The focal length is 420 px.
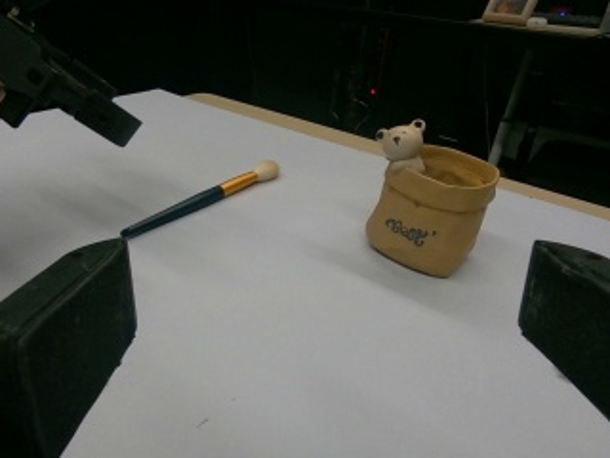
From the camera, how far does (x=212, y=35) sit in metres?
1.489

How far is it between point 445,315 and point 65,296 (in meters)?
0.256

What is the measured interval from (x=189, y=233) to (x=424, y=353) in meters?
0.204

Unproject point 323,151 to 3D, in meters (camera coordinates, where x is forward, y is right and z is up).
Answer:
(0.514, 0.022, 0.095)

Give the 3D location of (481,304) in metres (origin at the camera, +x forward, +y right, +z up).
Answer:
(0.291, 0.122, -0.052)

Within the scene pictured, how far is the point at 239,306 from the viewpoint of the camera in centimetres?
27.3

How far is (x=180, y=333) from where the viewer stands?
0.819ft

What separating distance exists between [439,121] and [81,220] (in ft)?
6.451

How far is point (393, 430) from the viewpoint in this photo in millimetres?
207

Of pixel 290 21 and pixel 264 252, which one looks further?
pixel 290 21

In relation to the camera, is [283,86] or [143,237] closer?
[143,237]

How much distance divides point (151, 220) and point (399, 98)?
1.942 m

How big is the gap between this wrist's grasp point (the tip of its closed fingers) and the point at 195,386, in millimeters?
146

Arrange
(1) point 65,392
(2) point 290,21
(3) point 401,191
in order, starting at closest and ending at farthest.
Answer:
(1) point 65,392 < (3) point 401,191 < (2) point 290,21

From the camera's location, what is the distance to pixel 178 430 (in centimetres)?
19.8

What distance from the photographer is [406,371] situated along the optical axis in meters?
0.238

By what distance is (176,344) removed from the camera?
0.242m

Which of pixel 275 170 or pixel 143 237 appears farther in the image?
pixel 275 170

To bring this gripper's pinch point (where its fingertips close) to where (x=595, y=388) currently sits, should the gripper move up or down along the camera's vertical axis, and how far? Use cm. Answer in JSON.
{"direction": "down", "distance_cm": 2.2}

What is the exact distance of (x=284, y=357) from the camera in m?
0.240

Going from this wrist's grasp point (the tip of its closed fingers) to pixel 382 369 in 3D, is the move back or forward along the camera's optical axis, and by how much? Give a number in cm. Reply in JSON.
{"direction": "forward", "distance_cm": 12.5}

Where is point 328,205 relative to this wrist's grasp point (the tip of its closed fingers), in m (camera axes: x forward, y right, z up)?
(0.288, 0.018, 0.029)

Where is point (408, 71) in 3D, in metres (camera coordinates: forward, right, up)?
(1.995, 0.494, 0.753)

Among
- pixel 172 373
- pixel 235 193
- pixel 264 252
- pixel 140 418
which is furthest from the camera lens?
pixel 235 193

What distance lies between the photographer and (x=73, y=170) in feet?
1.396

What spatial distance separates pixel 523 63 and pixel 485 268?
1.390 m
